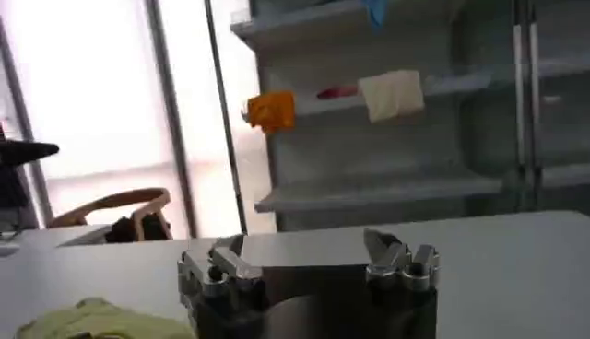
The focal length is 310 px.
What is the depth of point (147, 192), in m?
1.946
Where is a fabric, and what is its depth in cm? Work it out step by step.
Position in the image: (390, 89)
Edge pixels: (365, 101), (420, 88)
Apparent size = sqrt((420 - 365)**2 + (101 - 88)**2) = 57 px
Real size ~ 18.8 cm
Distance from the camera = focal length * real size / apparent size = 310 * 18.8 / 57 = 102.2 cm
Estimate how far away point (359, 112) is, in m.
1.441
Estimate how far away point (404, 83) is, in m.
1.052
